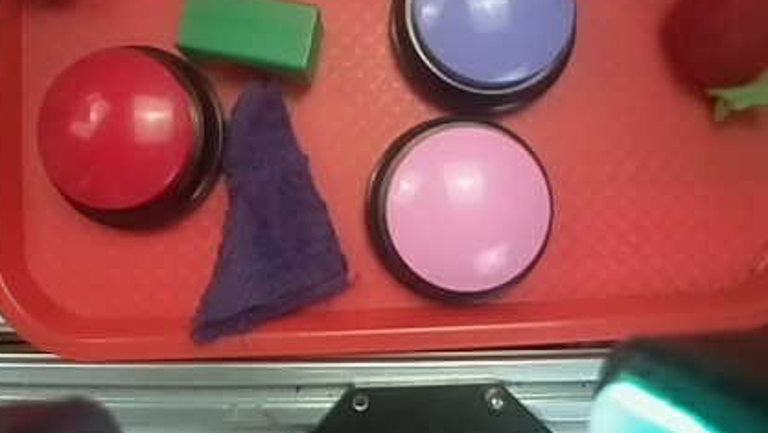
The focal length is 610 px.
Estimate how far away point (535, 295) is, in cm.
28.9
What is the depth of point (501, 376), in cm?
27.8
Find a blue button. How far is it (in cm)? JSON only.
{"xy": [487, 13], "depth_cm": 26.3}
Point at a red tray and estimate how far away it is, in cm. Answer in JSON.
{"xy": [621, 303], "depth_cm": 28.6}
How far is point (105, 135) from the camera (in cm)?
25.7
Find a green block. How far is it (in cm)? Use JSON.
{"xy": [249, 32], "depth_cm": 26.2}
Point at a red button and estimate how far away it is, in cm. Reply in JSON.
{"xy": [128, 133], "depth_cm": 25.7}
